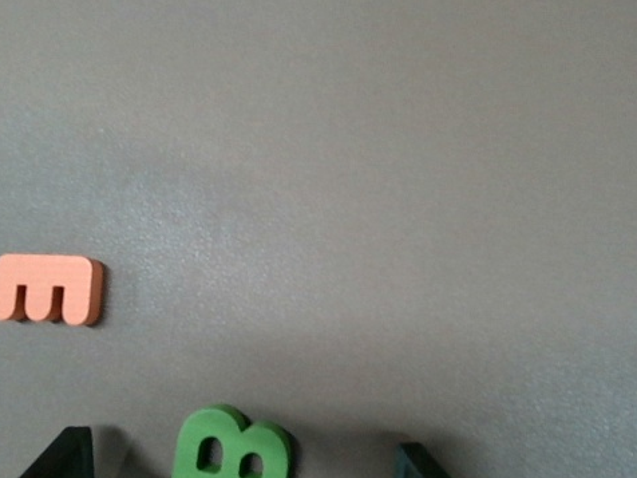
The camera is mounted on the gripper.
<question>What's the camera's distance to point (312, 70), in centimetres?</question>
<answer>Looks like 15.9 centimetres.</answer>
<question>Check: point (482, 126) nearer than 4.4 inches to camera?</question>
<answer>no</answer>
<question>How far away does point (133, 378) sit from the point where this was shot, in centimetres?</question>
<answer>Estimated at 14.9 centimetres.</answer>
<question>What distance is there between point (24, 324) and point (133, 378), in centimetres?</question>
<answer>Looks like 3.9 centimetres.</answer>
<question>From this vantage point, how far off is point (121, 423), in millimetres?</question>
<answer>Point (121, 423) sits about 147 millimetres away.</answer>
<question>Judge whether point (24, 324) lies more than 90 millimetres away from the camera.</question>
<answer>yes</answer>
